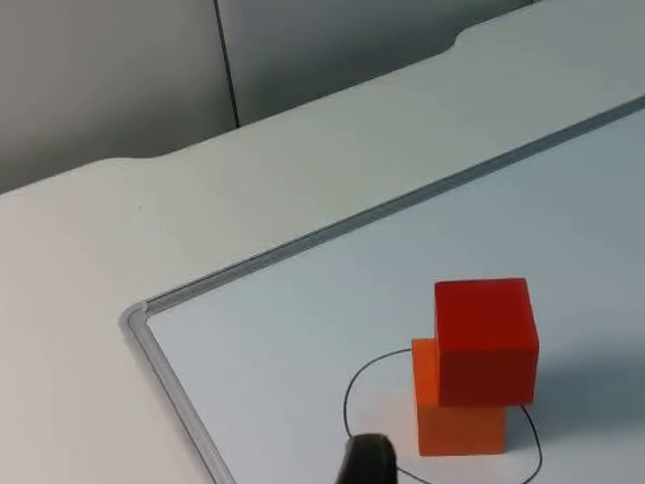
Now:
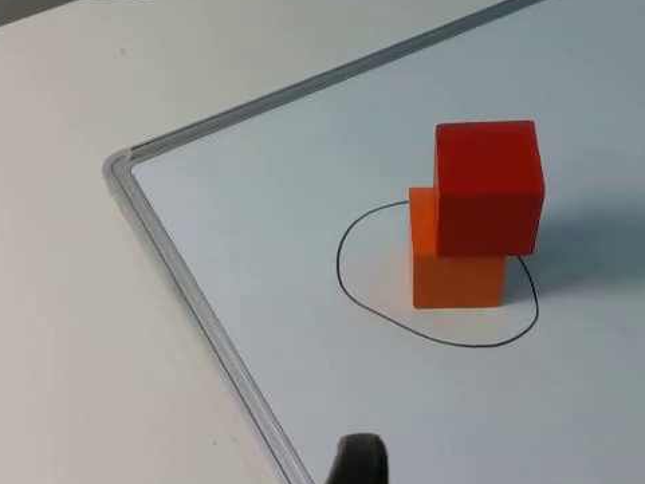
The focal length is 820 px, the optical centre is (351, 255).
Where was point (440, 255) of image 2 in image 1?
[442, 405]
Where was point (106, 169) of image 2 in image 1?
[122, 322]
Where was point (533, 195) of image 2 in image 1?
[527, 350]
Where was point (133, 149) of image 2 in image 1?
[149, 302]
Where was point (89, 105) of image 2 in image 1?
[108, 259]
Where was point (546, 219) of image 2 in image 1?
[544, 365]
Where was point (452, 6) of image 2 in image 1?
[448, 160]
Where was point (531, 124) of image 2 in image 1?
[523, 281]
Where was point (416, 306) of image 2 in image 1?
[422, 454]
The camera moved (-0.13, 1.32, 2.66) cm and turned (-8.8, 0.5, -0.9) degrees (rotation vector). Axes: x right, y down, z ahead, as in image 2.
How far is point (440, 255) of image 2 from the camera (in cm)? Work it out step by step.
Same point in image 1: (442, 405)
Lens distortion: small
With the camera's turn undone = (442, 405) rotated by (8.8, -0.5, 0.9) degrees = (432, 279)
Disparity in y = 279 − 255 = 24 px
Pixels from centre = 279 − 255 = 24 px
Depth = (focal length × move down − pixels from centre × move ahead) / disparity = (820 × 1.32 − 24 × 2.66) / 24 = (1082.4 − 63.84) / 24 = 1018.56 / 24 = 42.4 cm
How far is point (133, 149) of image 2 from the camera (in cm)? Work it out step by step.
Same point in image 1: (149, 302)
Lens distortion: small
With the camera's turn undone = (149, 302) rotated by (8.8, -0.5, 0.9) degrees = (141, 172)
Disparity in y = 172 − 149 = 23 px
Pixels from centre = 172 − 255 = -83 px
Depth = (focal length × move down − pixels from centre × move ahead) / disparity = (820 × 1.32 − (-83) × 2.66) / 23 = (1082.4 − (-220.78)) / 23 = 1303.18 / 23 = 56.7 cm
